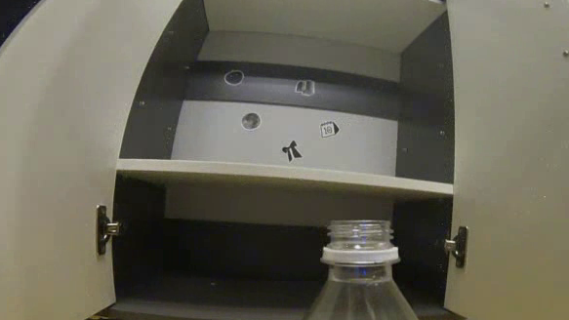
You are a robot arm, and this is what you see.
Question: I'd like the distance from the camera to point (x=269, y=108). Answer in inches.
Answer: It's about 26.1 inches away.

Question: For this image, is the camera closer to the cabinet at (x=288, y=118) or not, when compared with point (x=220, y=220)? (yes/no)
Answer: no

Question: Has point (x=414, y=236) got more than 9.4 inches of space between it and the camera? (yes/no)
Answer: yes

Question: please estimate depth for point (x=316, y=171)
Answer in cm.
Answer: Roughly 36.0 centimetres.

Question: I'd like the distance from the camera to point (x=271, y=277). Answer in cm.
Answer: That's 55.1 centimetres.

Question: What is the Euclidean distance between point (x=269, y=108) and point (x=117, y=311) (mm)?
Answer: Roughly 510 millimetres in a straight line.

